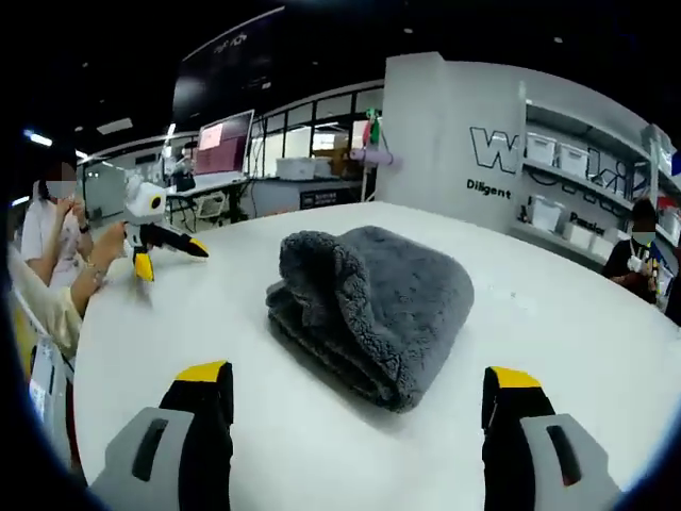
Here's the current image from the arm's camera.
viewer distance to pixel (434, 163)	2.3 m
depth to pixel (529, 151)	1.2 m
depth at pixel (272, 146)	4.9 m
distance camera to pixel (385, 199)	2.7 m
